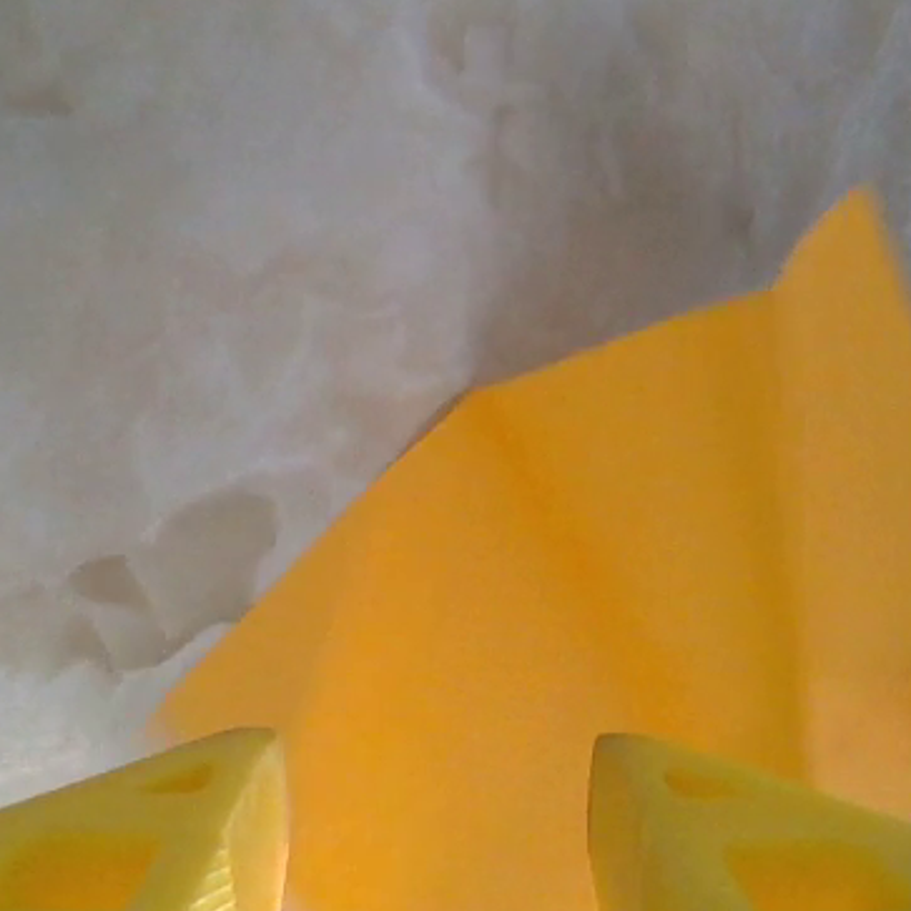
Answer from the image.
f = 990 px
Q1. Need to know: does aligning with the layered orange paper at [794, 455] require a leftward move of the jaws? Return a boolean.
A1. False

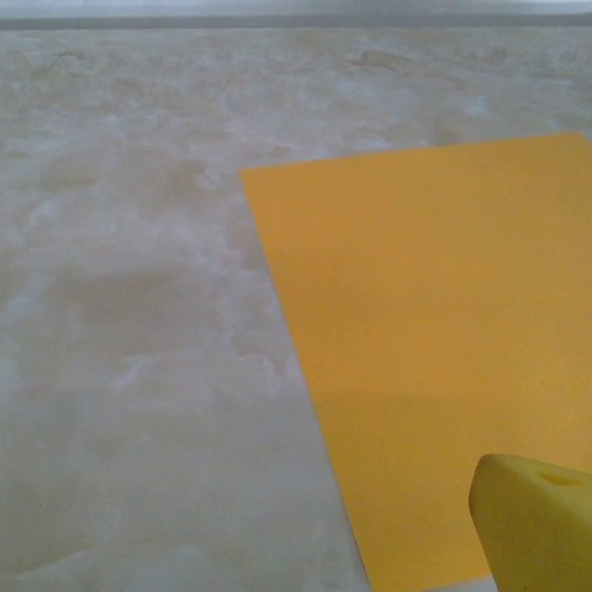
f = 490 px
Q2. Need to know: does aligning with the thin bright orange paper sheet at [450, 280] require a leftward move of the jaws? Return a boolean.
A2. False

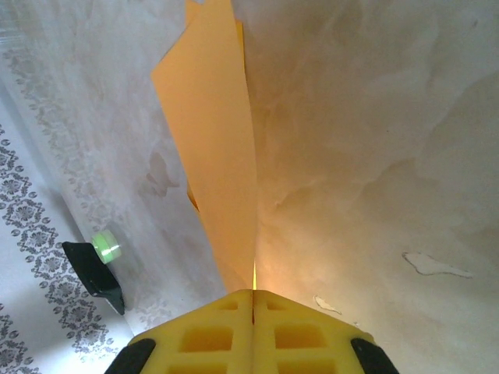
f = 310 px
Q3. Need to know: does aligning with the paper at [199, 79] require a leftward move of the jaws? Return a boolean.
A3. True

